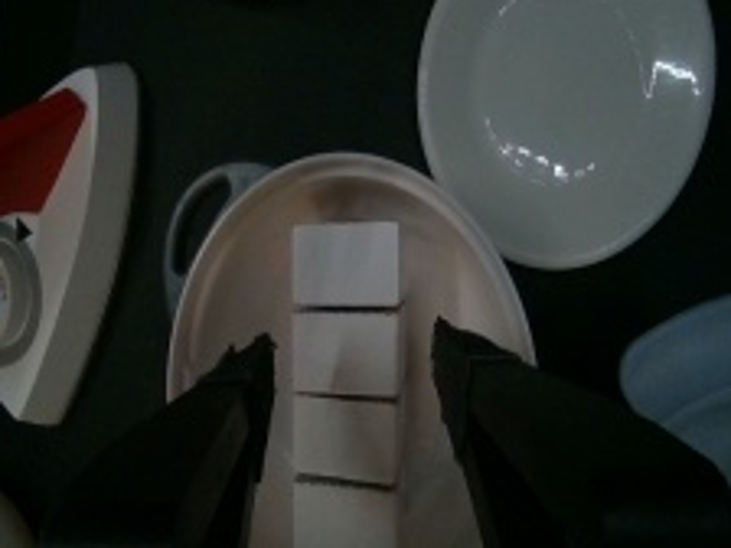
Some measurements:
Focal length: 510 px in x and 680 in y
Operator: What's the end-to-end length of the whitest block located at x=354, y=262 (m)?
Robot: Best guess, 0.034 metres.
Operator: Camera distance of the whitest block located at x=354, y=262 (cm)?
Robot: 16.6 centimetres, roughly.
